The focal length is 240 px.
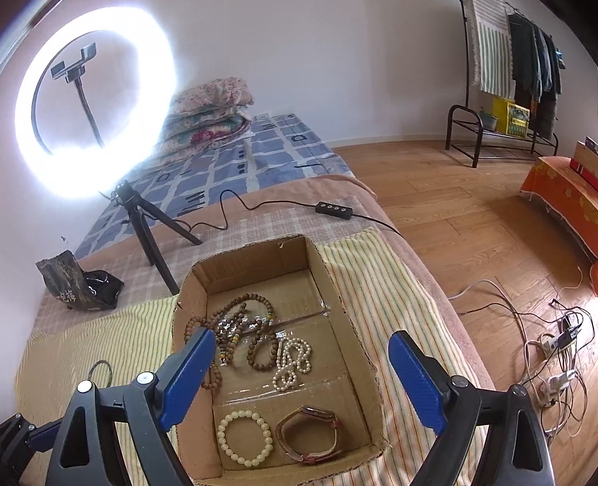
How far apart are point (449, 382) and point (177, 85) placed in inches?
66.49

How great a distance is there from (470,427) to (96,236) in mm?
979

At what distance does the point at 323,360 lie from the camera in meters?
0.233

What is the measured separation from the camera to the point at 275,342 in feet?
0.834

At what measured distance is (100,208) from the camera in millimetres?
816

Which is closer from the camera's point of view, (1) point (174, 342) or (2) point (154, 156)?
(1) point (174, 342)

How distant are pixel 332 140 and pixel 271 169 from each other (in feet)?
3.532

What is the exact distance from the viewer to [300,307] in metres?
0.286

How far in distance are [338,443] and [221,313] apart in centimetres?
21.1

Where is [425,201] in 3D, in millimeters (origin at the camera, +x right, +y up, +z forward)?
(582, 203, 990)

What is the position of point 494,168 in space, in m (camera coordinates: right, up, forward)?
(1.365, 0.565, 1.202)

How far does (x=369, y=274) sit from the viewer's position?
0.309m

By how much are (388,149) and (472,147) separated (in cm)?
78.8

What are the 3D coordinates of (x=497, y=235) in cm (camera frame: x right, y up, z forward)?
(83.8, 5.3, 75.6)

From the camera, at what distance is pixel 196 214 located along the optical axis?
520mm

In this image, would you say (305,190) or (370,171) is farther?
(370,171)

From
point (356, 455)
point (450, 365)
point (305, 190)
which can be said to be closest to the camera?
point (356, 455)

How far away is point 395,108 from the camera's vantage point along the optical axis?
4.742ft

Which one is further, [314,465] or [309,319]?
[309,319]

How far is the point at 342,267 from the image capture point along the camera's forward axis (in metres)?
0.327

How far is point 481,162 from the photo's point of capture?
1272mm

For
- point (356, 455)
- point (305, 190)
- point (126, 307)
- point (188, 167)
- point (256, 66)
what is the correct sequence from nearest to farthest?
1. point (356, 455)
2. point (126, 307)
3. point (305, 190)
4. point (188, 167)
5. point (256, 66)

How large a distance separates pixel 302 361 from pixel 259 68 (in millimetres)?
1554
